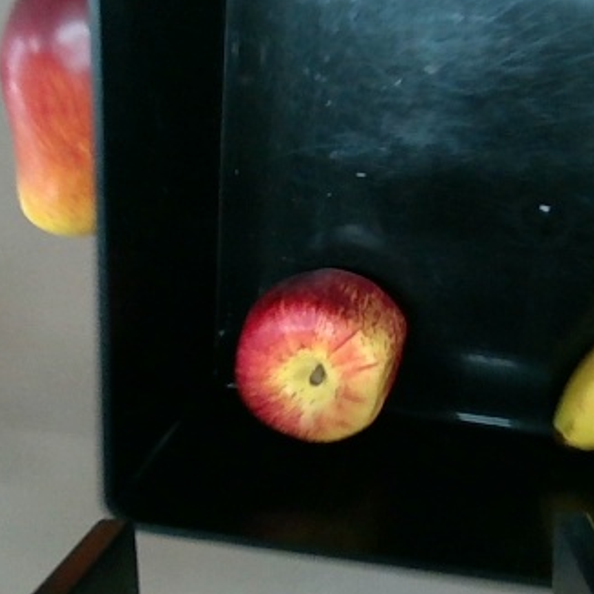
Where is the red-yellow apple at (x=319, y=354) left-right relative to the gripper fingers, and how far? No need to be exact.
Measured sideways from the fingers, the position of the red-yellow apple at (x=319, y=354) is 0.02 m to the left.
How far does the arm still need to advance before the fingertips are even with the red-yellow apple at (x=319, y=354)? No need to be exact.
Looking down the gripper's axis, the fingertips are behind the red-yellow apple at (x=319, y=354) by 0.12 m.
